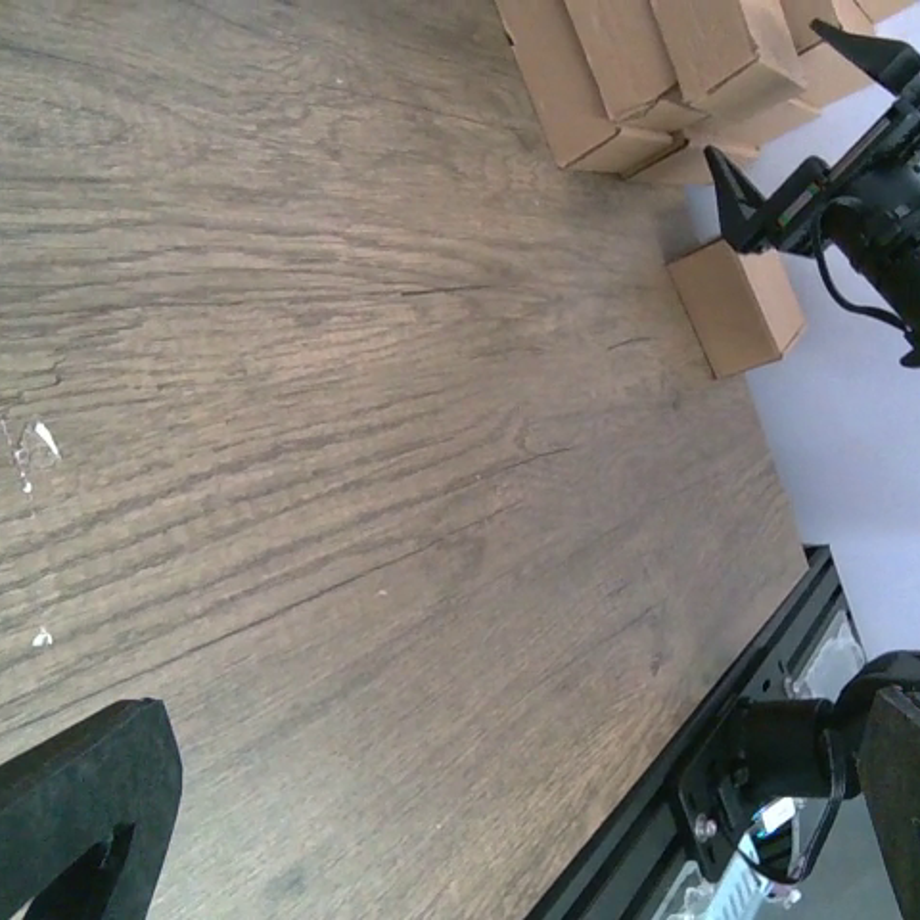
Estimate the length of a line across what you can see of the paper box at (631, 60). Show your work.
Actual size ≈ 4.8 cm
Edge pixels: (597, 78), (664, 45)
Size in pixels = √((664 - 597)² + (78 - 45)²) = 75 px
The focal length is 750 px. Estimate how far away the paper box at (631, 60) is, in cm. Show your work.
Depth = focal length · actual size / size in pixels = 750 · 4.8 / 75 = 48.0 cm
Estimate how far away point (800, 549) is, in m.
0.72
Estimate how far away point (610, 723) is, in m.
0.43
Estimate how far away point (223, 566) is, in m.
0.28
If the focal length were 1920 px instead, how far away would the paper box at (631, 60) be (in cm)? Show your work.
Depth = focal length · actual size / size in pixels = 1920 · 4.8 / 75 = 122.9 cm
